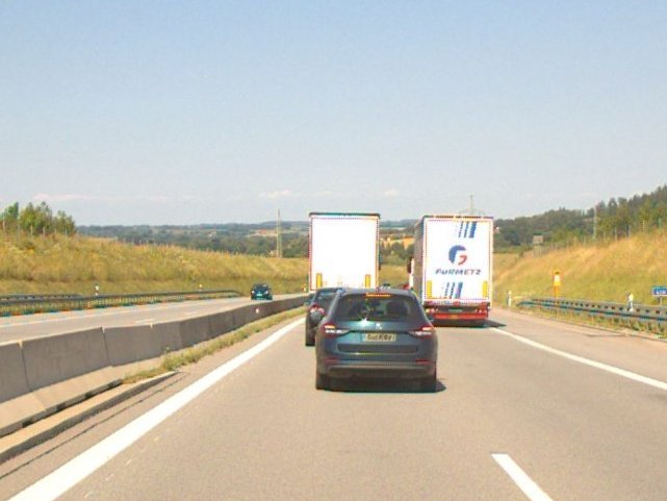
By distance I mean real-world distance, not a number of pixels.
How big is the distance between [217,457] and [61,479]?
2024mm

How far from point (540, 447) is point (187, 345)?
61.6 feet

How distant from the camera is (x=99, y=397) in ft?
69.4

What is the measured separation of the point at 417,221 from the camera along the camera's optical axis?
201ft

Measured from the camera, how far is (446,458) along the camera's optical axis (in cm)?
1490

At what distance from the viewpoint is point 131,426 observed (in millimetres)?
17738

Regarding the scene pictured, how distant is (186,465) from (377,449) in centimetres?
222

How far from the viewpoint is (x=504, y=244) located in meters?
60.5

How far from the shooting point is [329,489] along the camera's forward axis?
12607 millimetres

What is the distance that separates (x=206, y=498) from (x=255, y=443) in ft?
13.4

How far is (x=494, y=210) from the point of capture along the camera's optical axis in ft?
199

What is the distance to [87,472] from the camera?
1363 centimetres

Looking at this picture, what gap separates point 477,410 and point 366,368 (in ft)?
8.16

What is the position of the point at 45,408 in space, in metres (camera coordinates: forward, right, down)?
(17.99, -3.07, 1.61)

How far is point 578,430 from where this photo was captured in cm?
1812

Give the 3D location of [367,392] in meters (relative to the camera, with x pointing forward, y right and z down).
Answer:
(24.03, 0.49, 1.93)

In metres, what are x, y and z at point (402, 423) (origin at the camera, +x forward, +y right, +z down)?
(18.55, 0.76, 1.83)
